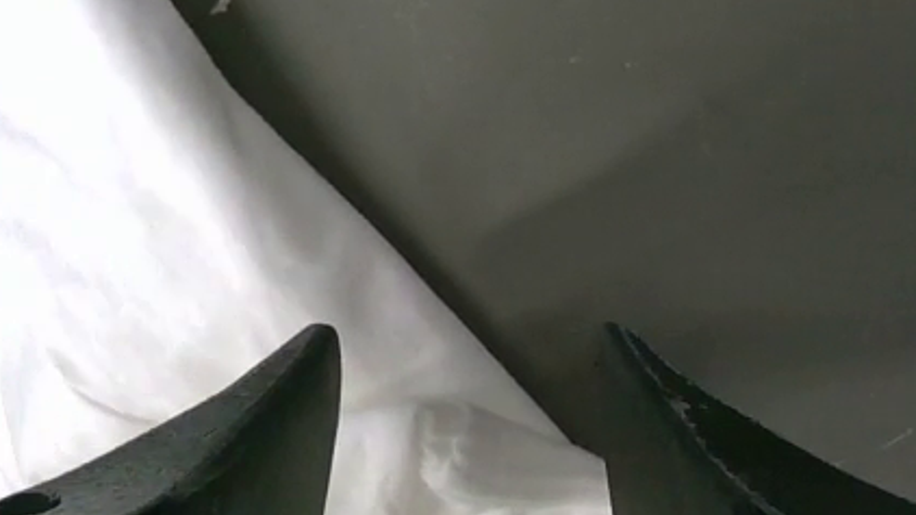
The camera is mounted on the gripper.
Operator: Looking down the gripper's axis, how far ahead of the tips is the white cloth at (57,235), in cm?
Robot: 3.3
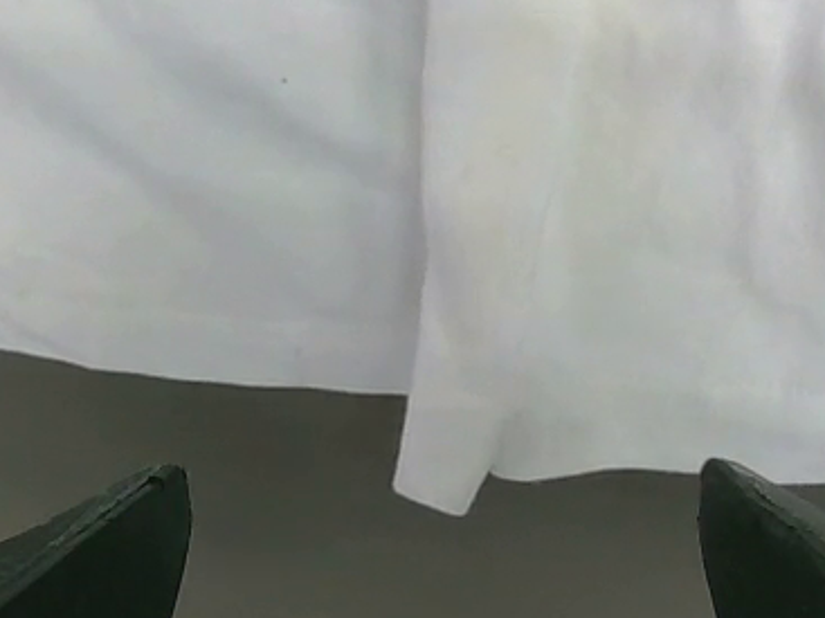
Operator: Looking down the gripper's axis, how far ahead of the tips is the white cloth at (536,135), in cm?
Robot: 7.0
